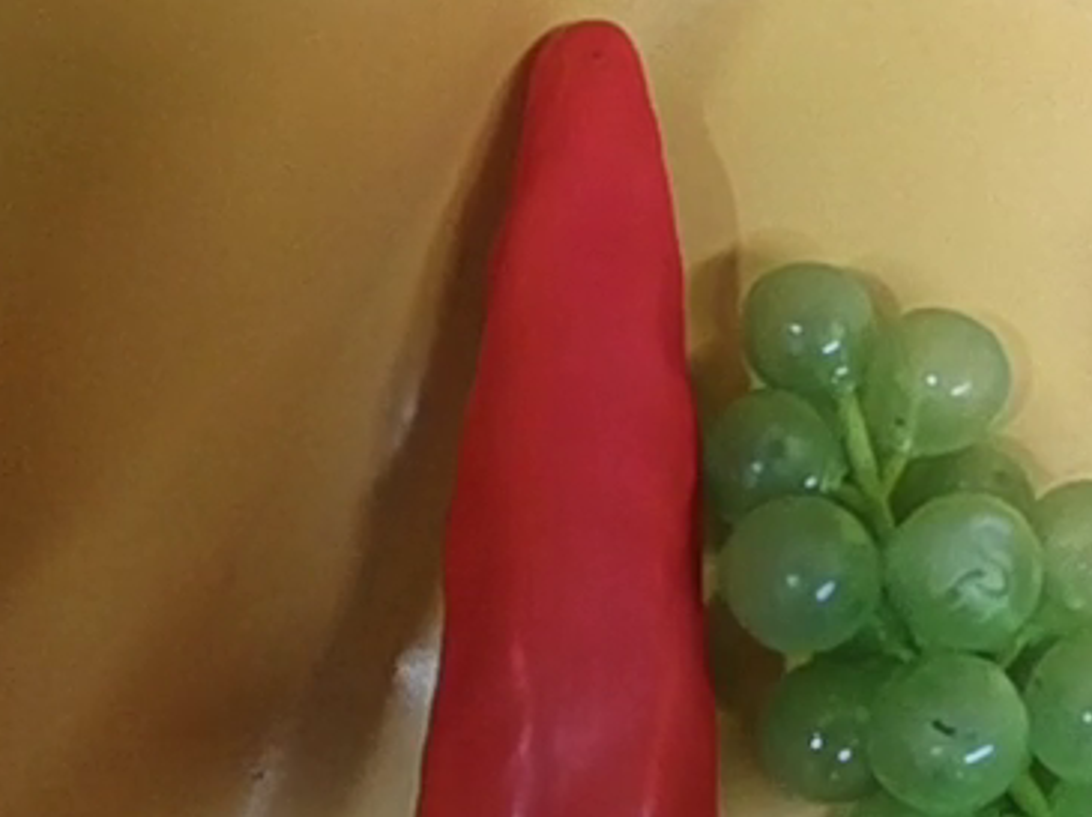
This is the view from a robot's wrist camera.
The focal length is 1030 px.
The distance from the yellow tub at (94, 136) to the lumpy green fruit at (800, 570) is 8cm.
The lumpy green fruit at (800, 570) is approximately 2cm in width.
